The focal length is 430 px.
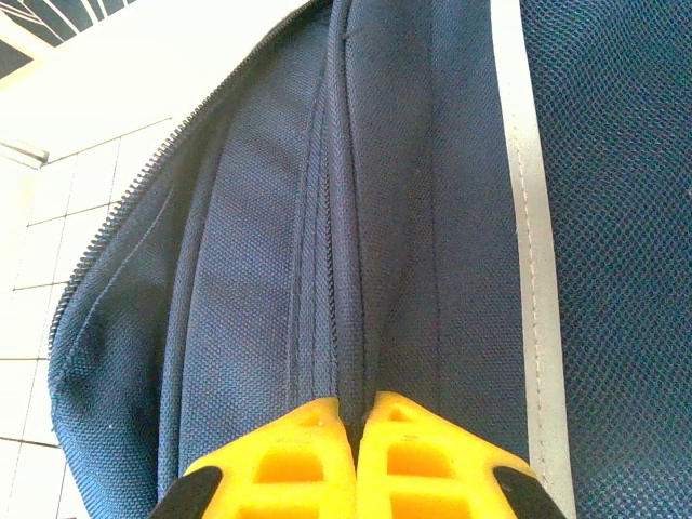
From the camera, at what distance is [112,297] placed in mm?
106

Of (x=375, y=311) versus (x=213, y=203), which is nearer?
(x=375, y=311)

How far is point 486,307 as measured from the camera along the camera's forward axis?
0.361ft

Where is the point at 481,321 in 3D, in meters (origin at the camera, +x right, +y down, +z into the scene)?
(0.035, 0.015, 0.109)

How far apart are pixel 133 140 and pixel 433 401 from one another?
1.940 feet

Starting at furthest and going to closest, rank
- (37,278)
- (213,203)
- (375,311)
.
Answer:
(37,278), (213,203), (375,311)

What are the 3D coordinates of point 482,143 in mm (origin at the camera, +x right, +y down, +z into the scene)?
(39, -35, 122)

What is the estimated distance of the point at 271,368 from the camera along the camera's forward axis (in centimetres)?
10.5

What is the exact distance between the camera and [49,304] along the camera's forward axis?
57.2 cm

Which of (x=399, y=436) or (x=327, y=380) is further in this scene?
(x=327, y=380)

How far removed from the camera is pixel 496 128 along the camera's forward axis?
0.121 m

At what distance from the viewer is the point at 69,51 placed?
0.484m

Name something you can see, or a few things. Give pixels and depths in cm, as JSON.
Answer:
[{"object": "zip", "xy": [141, 184], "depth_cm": 10.8}]

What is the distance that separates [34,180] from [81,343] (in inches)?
29.27

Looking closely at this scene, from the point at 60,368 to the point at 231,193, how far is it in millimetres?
61

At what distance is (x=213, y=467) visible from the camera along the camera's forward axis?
0.209 feet

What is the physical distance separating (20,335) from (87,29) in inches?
16.36

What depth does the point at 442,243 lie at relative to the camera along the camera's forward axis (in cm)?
11.9
